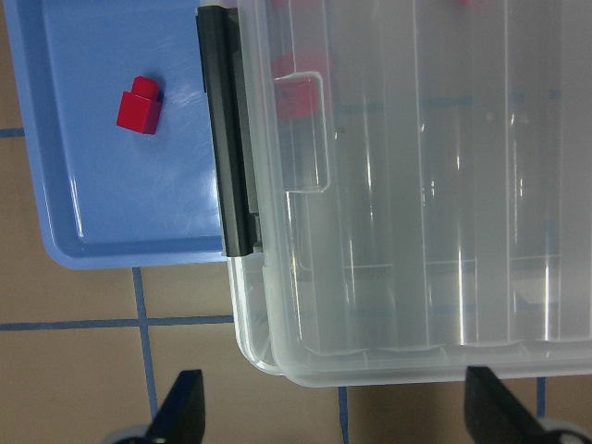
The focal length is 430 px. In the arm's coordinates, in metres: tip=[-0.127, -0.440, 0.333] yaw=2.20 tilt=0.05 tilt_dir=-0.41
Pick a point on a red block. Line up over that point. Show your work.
Red block: at (141, 106)
Going straight down, the gripper lands at: (323, 233)
Offset right in the image: about -0.189 m
Offset up in the image: about 0.143 m
Image right, in the arm's axes = (cos(yaw), sin(yaw)) = (cos(2.20), sin(2.20)) = (-0.589, 0.808)
Image up, in the arm's axes = (-sin(yaw), cos(yaw)) = (-0.808, -0.589)
Move = offset right * image right + offset up * image up = -0.189 * (-0.589, 0.808) + 0.143 * (-0.808, -0.589) = (-0.004, -0.237) m
New position = tip + move = (-0.127, -0.440) + (-0.004, -0.237) = (-0.131, -0.677) m
Length of the move = sqrt((-0.004)^2 + (-0.237)^2) = 0.237 m
Lined up to begin with (within 0.02 m)? 0.237 >= 0.02, so no
